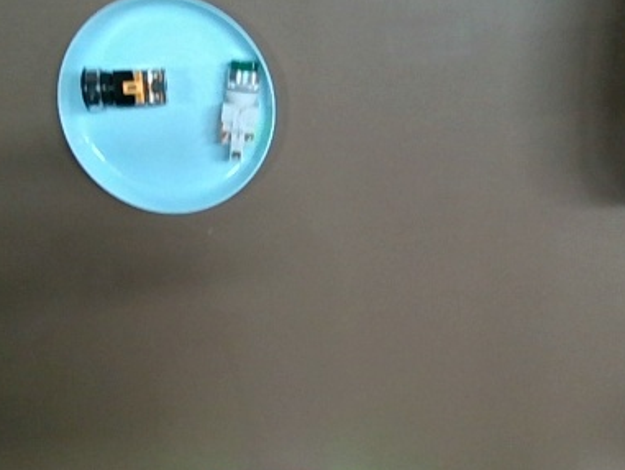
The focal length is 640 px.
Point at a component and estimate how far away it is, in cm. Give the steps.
Pixel: (122, 87)
Endpoints: (81, 89), (164, 89)
Span in pixels = 164 - 81 = 83 px
Real span ≈ 6.8 cm
Distance = focal length * real span / span in pixels = 640 * 6.8 / 83 = 52.4 cm
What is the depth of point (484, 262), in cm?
61.1
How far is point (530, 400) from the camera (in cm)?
67.2
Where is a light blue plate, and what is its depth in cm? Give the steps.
Pixel: (158, 158)
Endpoints: (58, 102), (274, 102)
Span in pixels = 274 - 58 = 216 px
Real span ≈ 18.5 cm
Distance = focal length * real span / span in pixels = 640 * 18.5 / 216 = 54.8 cm
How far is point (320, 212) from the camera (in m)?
0.592
